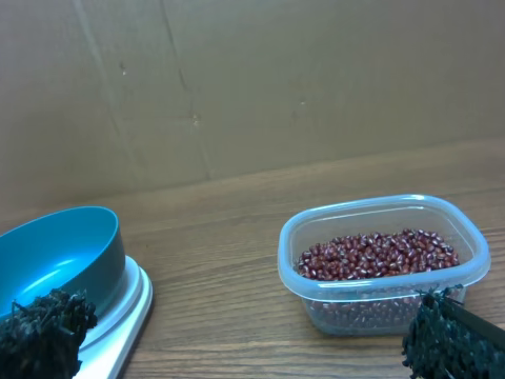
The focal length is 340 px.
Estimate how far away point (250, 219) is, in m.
0.49
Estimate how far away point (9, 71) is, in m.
0.59
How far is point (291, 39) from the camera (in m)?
0.54
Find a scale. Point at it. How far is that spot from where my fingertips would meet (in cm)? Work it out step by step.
Where the fingertips would meet: at (251, 313), depth: about 9.5 cm
Scale: at (106, 346), depth: about 30.4 cm
Ahead = object depth - fingertip depth = 30.4 - 9.5 = 20.9 cm
Right of the fingertips: about -13.1 cm
Down from the fingertips: about 10.8 cm
Straight-line distance = sqrt(ahead^2 + right^2 + down^2) = sqrt(20.9^2 + (-13.1)^2 + 10.8^2) = 26.9 cm
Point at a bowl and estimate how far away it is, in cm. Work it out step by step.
Pixel: (366, 306)
Opposite edges: (281, 279), (488, 253)
Apparent span = sqrt((488 - 281)^2 + (279 - 253)^2) = 209 px
Physical span: about 15.0 cm
Depth = focal length * physical span / apparent span = 340 * 15.0 / 209 = 24.4 cm
